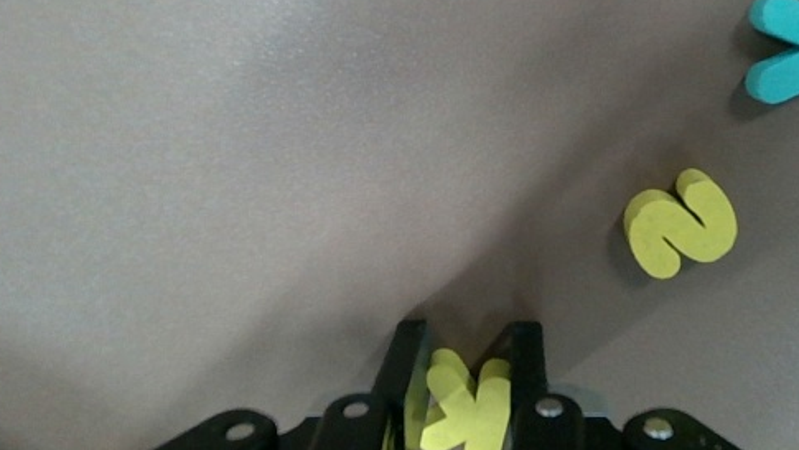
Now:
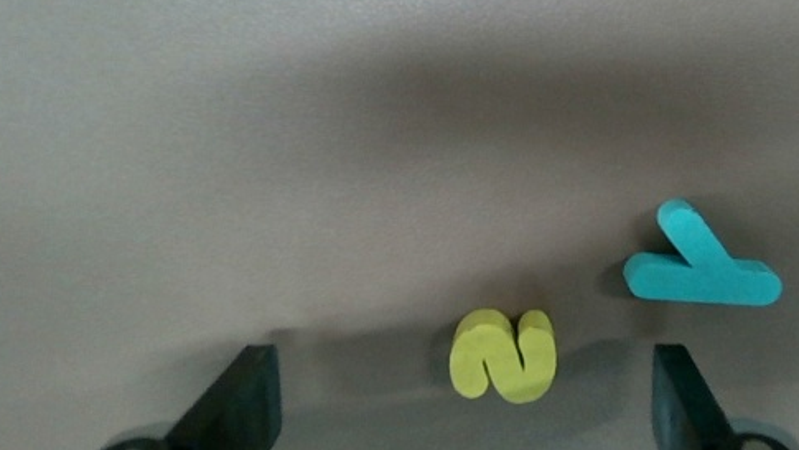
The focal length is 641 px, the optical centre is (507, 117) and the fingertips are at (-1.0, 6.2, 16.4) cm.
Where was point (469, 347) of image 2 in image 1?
[644, 232]
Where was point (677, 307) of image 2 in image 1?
out of view
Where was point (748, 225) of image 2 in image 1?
out of view
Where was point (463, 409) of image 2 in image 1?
[667, 294]
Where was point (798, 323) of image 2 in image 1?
out of view
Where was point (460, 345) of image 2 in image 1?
[635, 234]
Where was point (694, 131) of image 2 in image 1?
out of view
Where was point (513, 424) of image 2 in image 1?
[722, 284]
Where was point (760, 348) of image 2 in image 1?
out of view
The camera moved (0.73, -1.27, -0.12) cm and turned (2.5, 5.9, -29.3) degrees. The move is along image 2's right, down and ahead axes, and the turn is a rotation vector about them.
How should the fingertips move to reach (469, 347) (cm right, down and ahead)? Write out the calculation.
Same point in image 1: (644, 232)
Lens distortion: small
Corrected for the turn = (644, 232) rotated by (-2.5, -5.9, 29.3) degrees = (500, 295)
Shift in y = 295 - 347 = -52 px
Pixels from centre = 295 - 117 = 178 px
Depth = (focal length × move down - pixels from centre × move ahead) / shift = (641 × (-1.27) - 178 × (-0.12)) / (-52) = (-814.07 - (-21.36)) / (-52) = -792.71 / (-52) = 15.2 cm
Right of the camera = (x - centre x) × depth / focal length = (469 - 507) × 15.2 / 641 = -0.9 cm
Down from the camera = (y - centre y) × depth / focal length = (347 - 117) × 15.2 / 641 = 5.5 cm
Offset = (right, down, depth) - fingertips = (-0.9, 5.5, 15.2) - (-1.0, 6.2, 16.4) = (0.1, -0.7, -1.2) cm
Between the fingers? yes
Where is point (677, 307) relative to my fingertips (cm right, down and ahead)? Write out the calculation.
Same point in image 1: out of view, so can't triangulate
Estimated depth ≈ 15.3 cm
Right of the camera = (x - centre x) × depth / focal length = (677 - 507) × 15.3 / 641 = 4.1 cm
Down from the camera = (y - centre y) × depth / focal length = (307 - 117) × 15.3 / 641 = 4.5 cm
Offset = (right, down, depth) - fingertips = (4.1, 4.5, 15.3) - (-1.0, 6.2, 16.4) = (5.1, -1.7, -1.1) cm
Between the fingers? no
